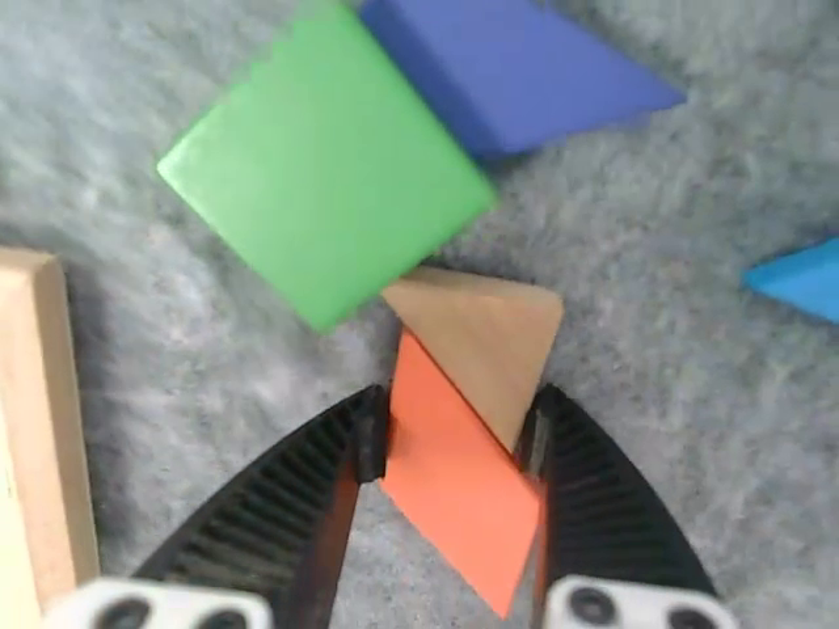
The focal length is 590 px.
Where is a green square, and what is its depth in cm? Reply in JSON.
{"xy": [328, 163], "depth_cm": 8.1}
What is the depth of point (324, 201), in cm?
8.3
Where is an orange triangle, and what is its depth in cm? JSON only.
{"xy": [460, 484], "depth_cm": 11.3}
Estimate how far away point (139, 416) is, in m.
0.120
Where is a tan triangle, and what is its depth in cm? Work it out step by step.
Pixel: (480, 333)
Opposite edges: (444, 373), (547, 288)
Span in the image = √((547 - 444)² + (373 - 288)²) = 134 px
True span ≈ 2.3 cm
Distance from the camera = focal length × true span / span in the image = 590 × 2.3 / 134 = 10.1 cm
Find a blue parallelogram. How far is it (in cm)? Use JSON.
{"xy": [513, 67], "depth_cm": 8.3}
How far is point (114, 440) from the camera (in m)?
0.123
